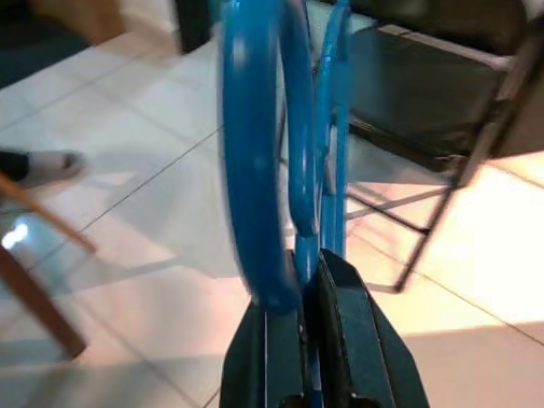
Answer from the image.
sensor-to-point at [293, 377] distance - 6.7 cm
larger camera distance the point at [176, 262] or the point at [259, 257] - The point at [176, 262]
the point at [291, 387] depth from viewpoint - 6.6 cm
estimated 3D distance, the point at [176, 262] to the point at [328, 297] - 101.0 cm
